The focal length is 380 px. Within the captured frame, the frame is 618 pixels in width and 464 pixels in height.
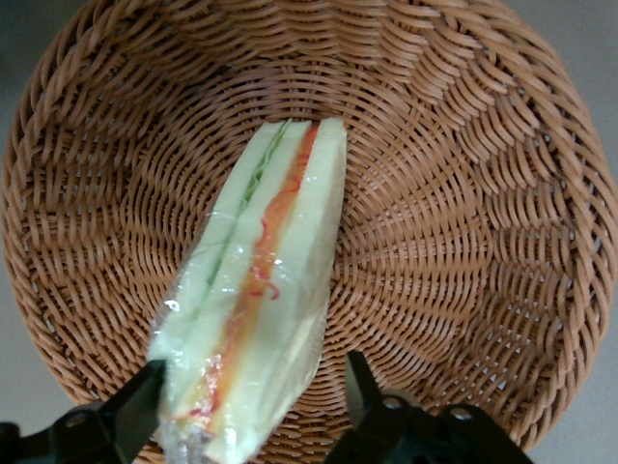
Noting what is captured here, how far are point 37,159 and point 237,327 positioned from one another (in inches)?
5.54

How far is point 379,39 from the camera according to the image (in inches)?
6.52

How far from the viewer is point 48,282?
20.8 centimetres

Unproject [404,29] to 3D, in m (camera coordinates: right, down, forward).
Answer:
(0.039, -0.086, 0.155)

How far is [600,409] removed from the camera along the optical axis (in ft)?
0.764

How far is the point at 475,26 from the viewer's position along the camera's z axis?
0.136 metres

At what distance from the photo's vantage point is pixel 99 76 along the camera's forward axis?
17.3cm

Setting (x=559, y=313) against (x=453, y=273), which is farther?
(x=453, y=273)

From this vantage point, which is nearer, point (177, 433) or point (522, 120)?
point (177, 433)

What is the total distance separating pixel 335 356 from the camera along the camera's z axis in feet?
0.752

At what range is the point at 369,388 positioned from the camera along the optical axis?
0.125m

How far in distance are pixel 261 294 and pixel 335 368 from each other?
123 mm

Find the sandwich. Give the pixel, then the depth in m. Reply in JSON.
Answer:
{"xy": [261, 309], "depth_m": 0.131}

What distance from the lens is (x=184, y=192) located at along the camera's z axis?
8.54 inches

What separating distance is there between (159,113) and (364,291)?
0.150 m

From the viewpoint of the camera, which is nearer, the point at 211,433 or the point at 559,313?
the point at 211,433

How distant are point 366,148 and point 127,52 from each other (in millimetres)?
122

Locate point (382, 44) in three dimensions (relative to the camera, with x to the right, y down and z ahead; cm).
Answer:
(3.2, -8.6, 16.7)
